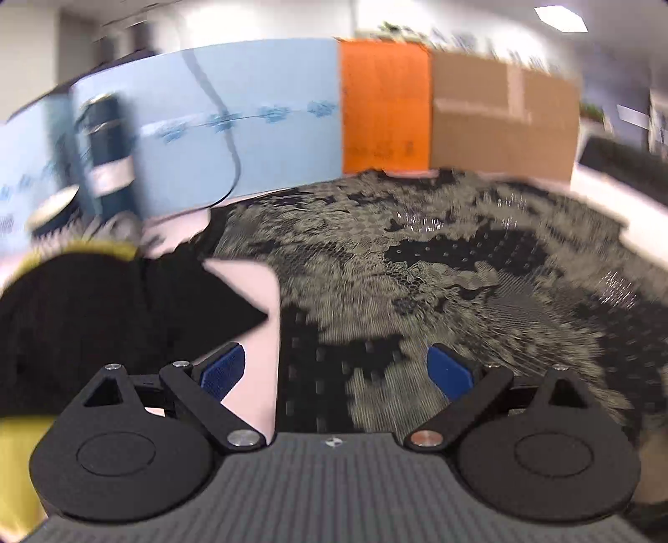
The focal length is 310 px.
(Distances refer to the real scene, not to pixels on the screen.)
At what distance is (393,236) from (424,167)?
1.111 feet

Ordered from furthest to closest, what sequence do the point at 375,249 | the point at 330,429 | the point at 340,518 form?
the point at 375,249
the point at 330,429
the point at 340,518

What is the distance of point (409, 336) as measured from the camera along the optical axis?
0.215 meters

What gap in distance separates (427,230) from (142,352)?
32.9 cm

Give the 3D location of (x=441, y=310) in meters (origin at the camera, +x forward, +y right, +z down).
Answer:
(0.237, 0.085, 0.030)

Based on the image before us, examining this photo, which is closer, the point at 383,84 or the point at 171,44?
the point at 383,84

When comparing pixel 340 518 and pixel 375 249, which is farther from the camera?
pixel 375 249

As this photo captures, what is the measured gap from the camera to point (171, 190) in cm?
45.4

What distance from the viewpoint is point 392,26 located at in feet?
9.765

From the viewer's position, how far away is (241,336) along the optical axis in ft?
0.718

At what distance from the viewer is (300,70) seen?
44.2cm

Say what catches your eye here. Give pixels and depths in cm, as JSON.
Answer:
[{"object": "patterned garment", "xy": [417, 267], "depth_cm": 29.5}, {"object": "cardboard box", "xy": [501, 121], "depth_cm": 56.0}, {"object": "orange box", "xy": [384, 109], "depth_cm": 55.3}]

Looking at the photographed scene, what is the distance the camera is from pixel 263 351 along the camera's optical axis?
206mm

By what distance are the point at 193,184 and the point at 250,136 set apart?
0.404 ft

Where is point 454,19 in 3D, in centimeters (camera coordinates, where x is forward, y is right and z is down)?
(313.8, 172.8, -367.5)

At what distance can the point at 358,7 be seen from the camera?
295.9 cm

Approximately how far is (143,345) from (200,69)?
0.423 metres

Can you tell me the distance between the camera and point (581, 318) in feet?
0.669
